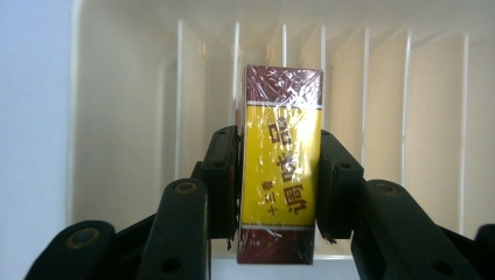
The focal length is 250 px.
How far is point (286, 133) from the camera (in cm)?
7.6
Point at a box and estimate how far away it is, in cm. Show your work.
Pixel: (283, 169)
Edges: (277, 263), (285, 68)
Span in the image = sqrt((285 - 277)^2 + (263 - 68)^2) = 195 px
True span ≈ 6.0 cm
Depth = focal length * true span / span in the image = 250 * 6.0 / 195 = 7.7 cm
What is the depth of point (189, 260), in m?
0.048
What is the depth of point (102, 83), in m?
0.122
